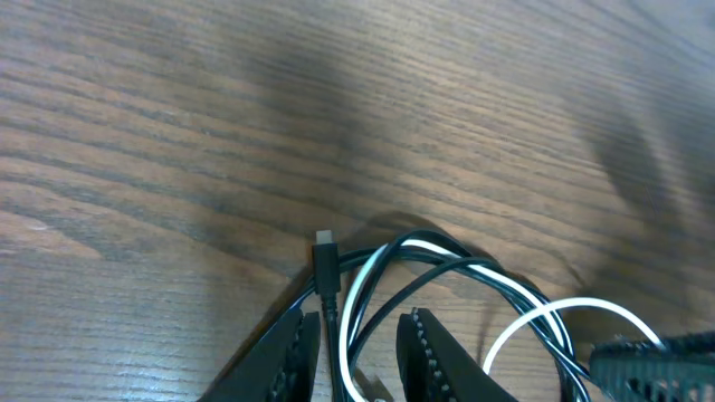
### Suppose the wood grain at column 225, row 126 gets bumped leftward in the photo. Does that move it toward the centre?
no

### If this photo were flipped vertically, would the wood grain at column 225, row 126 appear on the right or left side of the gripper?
left

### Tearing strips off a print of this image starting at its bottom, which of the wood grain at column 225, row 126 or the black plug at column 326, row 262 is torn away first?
the black plug

